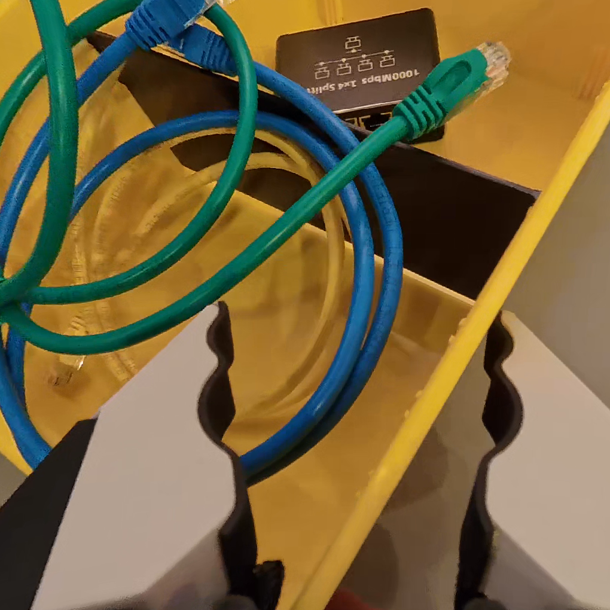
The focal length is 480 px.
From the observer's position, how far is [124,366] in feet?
0.719

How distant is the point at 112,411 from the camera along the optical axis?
9.4 cm

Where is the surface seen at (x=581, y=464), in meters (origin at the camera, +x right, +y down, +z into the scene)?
(0.046, 0.027, 0.074)

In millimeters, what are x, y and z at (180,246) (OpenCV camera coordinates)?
(-37, -17, 158)

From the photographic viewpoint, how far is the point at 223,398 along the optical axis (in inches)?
4.17

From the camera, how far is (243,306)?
227 millimetres

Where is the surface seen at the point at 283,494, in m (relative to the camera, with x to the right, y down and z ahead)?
(-0.008, 0.077, 0.186)

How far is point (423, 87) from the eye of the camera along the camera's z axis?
0.147 m

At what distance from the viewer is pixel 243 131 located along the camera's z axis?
0.162m

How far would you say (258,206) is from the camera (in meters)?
0.236

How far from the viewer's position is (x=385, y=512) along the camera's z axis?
6.92 inches

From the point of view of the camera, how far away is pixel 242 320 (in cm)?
22.5
